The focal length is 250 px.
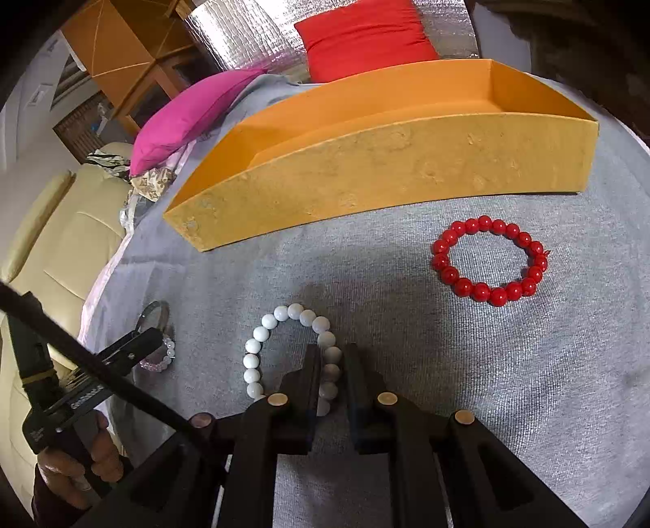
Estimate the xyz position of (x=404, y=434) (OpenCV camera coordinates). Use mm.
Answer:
(22, 43, 61)

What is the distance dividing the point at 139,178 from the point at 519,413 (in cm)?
95.1

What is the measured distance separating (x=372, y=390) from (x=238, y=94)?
0.725 meters

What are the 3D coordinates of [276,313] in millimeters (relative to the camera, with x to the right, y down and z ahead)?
(-32, 16, 149)

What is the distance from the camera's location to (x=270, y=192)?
164 mm

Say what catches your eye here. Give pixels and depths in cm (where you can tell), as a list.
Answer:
- orange box [382, 171]: 13.8 cm
- white bead bracelet [294, 353]
- red bead bracelet [490, 260]
- red cushion [365, 39]

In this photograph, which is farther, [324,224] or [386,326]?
[324,224]

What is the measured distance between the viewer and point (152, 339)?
17.2 cm

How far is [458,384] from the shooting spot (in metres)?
0.094

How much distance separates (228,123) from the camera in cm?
49.5

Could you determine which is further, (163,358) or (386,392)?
(163,358)

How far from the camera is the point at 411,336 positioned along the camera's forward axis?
11.5 centimetres

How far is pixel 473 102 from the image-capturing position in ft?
0.674

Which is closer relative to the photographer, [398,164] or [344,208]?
[398,164]

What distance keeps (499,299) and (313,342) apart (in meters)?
0.099

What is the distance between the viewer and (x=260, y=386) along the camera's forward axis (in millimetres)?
132

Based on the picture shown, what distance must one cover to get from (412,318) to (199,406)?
150mm

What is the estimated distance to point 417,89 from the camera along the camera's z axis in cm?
22.0
